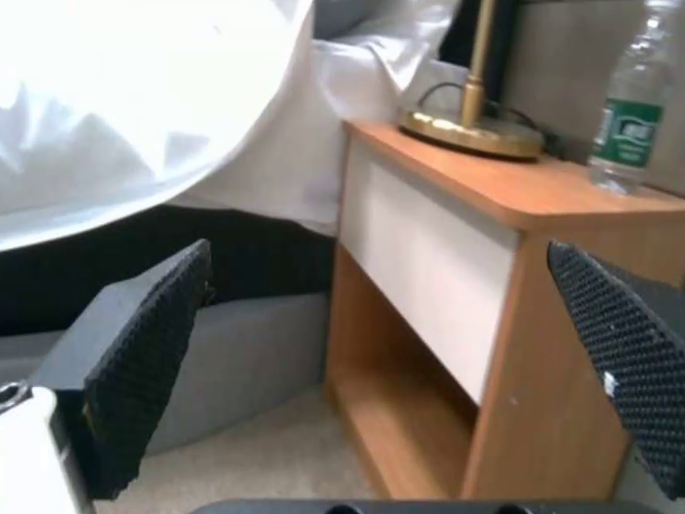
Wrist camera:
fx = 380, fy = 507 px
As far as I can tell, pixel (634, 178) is 460 millimeters from the camera.
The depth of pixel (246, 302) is 728 millimeters.
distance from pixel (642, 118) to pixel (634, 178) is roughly 54 millimeters
